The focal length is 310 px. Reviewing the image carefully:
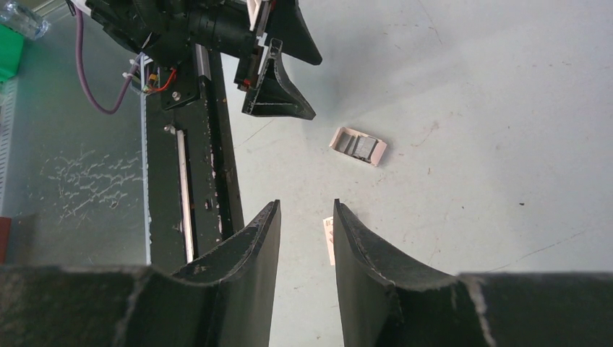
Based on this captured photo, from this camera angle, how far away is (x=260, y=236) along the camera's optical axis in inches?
3.93

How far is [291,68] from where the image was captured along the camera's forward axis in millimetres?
458

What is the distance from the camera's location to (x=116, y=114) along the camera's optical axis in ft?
1.80

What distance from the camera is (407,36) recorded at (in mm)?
411

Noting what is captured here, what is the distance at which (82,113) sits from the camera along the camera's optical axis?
1.907 feet

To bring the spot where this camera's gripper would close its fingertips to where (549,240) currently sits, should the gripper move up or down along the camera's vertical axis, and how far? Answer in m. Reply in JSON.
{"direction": "down", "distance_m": 0.049}

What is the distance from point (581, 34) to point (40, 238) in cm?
83.1

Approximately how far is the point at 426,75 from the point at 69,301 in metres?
0.42

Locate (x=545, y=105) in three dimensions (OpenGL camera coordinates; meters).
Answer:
(0.258, 0.075, -0.337)

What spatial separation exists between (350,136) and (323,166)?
0.05m

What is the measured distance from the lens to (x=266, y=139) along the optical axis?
440 mm

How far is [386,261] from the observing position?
0.264 ft

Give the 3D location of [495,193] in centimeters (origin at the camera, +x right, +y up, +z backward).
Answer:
(19.9, -2.1, -33.1)

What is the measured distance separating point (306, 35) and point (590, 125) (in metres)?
0.33

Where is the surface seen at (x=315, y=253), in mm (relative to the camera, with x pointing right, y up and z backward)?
(8, -96, -376)

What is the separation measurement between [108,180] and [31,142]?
24.8cm

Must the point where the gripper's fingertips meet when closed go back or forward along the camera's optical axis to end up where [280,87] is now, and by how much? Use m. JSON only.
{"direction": "forward", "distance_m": 0.183}

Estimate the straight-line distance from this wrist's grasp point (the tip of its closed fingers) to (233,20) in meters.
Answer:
0.24

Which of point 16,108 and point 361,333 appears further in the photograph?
point 16,108

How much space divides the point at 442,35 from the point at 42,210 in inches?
27.77

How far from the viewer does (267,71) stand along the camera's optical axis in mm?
308

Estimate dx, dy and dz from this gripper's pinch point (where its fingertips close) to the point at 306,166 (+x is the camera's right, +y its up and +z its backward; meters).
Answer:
(-0.002, 0.026, -0.260)

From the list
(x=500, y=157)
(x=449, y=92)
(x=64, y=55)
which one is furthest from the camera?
(x=64, y=55)

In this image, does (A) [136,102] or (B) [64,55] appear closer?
(A) [136,102]

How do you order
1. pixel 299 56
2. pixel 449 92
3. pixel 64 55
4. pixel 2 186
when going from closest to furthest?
pixel 449 92 → pixel 299 56 → pixel 2 186 → pixel 64 55

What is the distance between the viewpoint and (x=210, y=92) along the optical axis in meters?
0.50

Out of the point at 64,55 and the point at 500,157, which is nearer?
the point at 500,157
